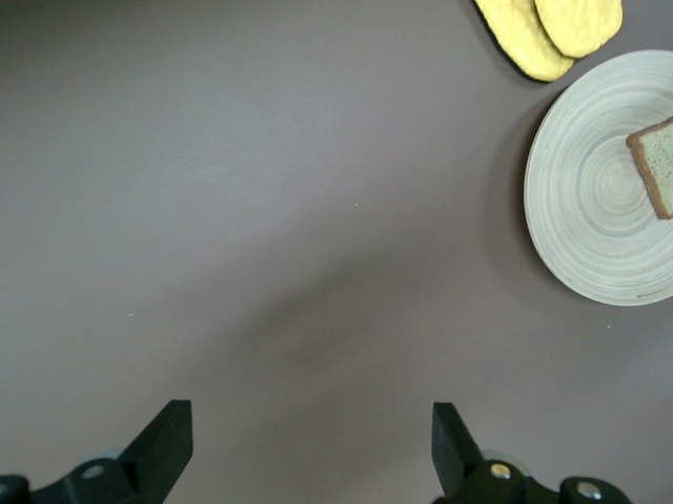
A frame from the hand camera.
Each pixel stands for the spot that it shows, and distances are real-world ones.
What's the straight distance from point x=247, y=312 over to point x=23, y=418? 26.8 centimetres
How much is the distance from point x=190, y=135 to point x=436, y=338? Around 36.7 centimetres.
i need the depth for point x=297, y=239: About 46.0 centimetres from the camera.
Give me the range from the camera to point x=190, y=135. 42.7 centimetres or so.
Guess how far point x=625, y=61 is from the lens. Approximately 45.2 centimetres.
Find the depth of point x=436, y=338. Roughly 50.4 centimetres.
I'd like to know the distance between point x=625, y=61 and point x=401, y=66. Estimated: 25.1 centimetres.
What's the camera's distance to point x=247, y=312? It's roughly 46.2 centimetres from the lens.
